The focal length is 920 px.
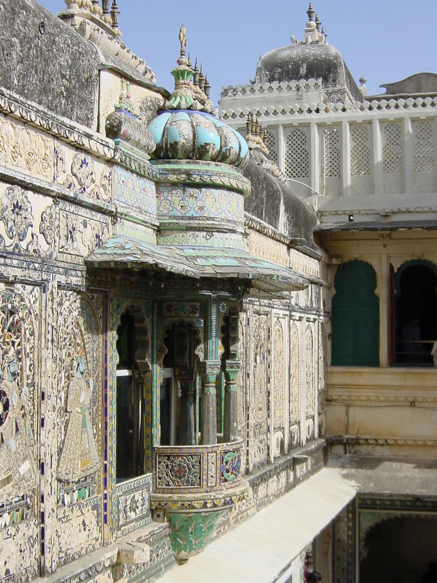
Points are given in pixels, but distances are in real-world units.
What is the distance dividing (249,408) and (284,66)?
8753 mm

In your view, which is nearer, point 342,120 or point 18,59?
point 18,59

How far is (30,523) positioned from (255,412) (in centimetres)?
446

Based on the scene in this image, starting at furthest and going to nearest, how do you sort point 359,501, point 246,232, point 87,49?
point 359,501, point 246,232, point 87,49

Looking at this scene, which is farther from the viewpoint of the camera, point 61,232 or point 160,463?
point 160,463

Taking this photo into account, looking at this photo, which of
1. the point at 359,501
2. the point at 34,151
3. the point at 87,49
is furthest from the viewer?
the point at 359,501

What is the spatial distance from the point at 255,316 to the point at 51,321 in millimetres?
4232

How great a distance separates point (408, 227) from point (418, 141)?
1.65 metres

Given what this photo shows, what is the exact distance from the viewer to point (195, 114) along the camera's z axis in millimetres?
6703

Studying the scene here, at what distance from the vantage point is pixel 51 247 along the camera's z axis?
4.89 m

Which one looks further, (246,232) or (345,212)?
(345,212)

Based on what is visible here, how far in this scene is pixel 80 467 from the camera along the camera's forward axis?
5176mm

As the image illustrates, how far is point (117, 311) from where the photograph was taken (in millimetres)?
5732

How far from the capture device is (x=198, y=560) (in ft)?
22.3

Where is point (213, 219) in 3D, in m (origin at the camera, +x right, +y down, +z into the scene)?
(-0.04, -0.52, 6.59)

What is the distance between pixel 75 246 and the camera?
17.0 ft

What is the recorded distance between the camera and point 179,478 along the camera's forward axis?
20.2 feet

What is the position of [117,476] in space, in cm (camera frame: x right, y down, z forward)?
(-67, 123, 612)

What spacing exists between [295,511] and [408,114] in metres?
6.66

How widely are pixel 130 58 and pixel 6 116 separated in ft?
9.98

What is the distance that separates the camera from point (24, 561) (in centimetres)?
455

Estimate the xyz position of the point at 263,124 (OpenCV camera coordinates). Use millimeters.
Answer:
(692, -2572, 14136)

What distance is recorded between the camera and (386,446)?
1315 cm
